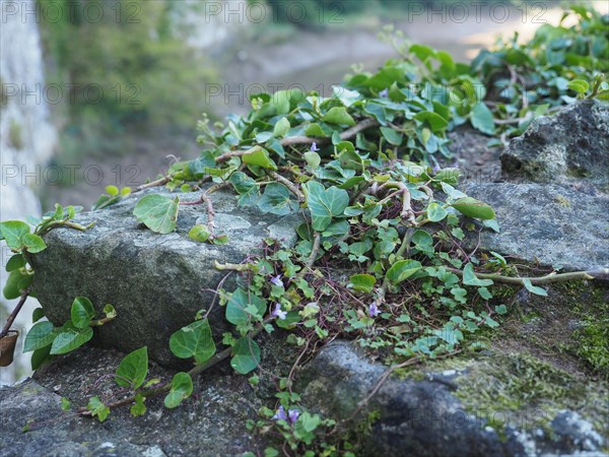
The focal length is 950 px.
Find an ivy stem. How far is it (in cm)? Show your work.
Location: (167, 386)
Edge pixels: (80, 414), (263, 329)
Size in the image = √((263 - 80)² + (414 - 329)²) = 202 px
Physical size ≈ 21.0 cm
Distance = focal length · physical size / size in the image = 950 · 21.0 / 202 = 98.8 cm
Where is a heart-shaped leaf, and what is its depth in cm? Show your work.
Location: (194, 341)
Edge pixels: (170, 345), (212, 338)
Size in the image = √((212 - 170)² + (345 - 338)²) = 43 px
Physical size ≈ 4.4 cm
Distance = focal length · physical size / size in the image = 950 · 4.4 / 43 = 97.2 cm
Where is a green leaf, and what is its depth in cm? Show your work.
Location: (325, 203)
Edge pixels: (322, 184), (325, 229)
Size in the image = √((325 - 322)² + (229 - 184)²) = 45 px
Physical size ≈ 5.0 cm
Distance = focal length · physical size / size in the image = 950 · 5.0 / 45 = 105.6 cm
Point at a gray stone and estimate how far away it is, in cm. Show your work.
Location: (149, 269)
Edge pixels: (38, 294), (295, 237)
Size in the image = √((295 - 38)² + (294 - 237)²) = 263 px
Physical size ≈ 29.1 cm
Distance = focal length · physical size / size in the image = 950 · 29.1 / 263 = 105.1 cm
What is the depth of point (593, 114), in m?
1.20
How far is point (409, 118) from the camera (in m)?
1.28
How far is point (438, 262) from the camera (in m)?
1.03
